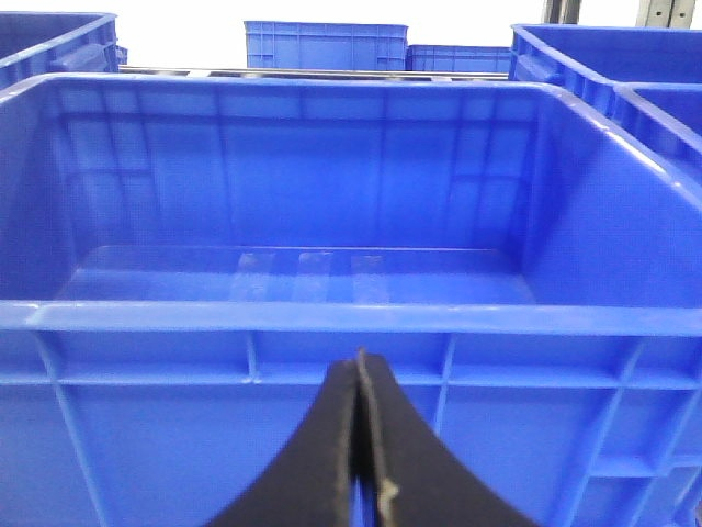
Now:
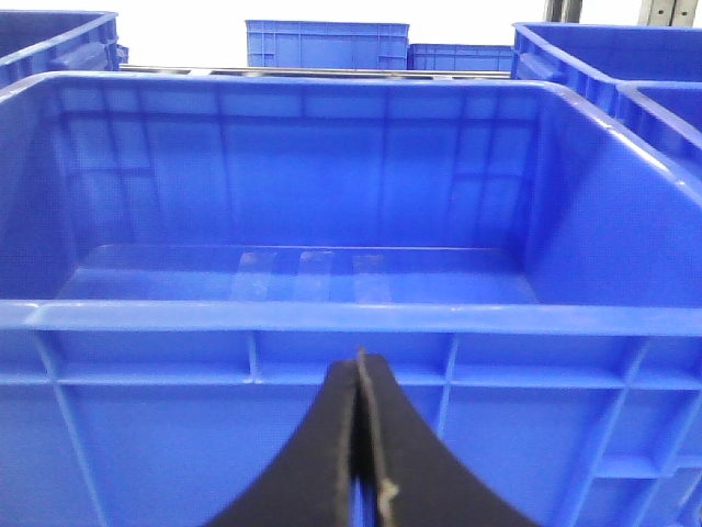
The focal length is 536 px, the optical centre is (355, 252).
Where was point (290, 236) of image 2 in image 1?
[288, 237]
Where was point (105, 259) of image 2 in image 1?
[104, 260]
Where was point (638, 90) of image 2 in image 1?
[635, 91]
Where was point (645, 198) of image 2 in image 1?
[642, 199]
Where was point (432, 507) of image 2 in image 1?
on the gripper
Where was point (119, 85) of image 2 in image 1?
[118, 86]
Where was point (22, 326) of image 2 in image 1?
[22, 327]
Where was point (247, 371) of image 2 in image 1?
[246, 371]
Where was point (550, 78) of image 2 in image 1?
[547, 80]
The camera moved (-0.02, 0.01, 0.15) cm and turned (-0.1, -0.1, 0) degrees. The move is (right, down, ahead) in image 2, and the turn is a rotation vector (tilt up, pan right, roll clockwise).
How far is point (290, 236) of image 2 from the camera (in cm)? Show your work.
Same point in image 1: (288, 237)
Lens distortion: small
Without the rotation = (288, 237) rotated by (0.1, 0.1, 0) degrees = (289, 236)
Disparity in x = 289 − 290 = -1 px, too small to triangulate
Estimated depth ≈ 48.8 cm
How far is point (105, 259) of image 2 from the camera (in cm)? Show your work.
Same point in image 1: (104, 260)
Lens distortion: small
Without the rotation = (104, 260) rotated by (0.1, 0.1, 0) degrees = (105, 259)
Disparity in x = 105 − 105 = 0 px, too small to triangulate
Estimated depth ≈ 47.3 cm
